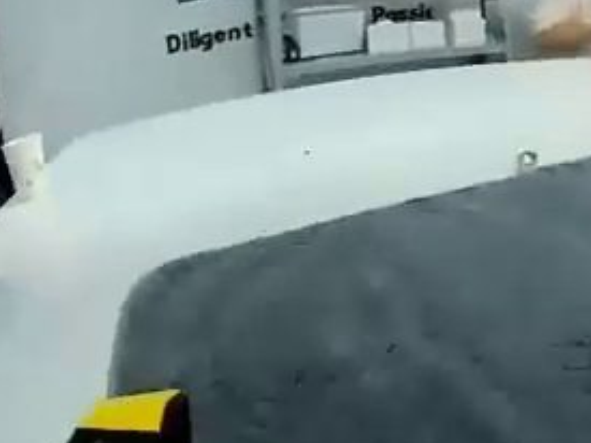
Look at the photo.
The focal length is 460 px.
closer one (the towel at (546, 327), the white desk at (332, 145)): the towel
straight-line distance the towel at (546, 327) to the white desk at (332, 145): 0.41 m
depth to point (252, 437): 0.18 m
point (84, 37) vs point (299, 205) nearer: point (299, 205)
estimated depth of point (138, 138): 0.85 m
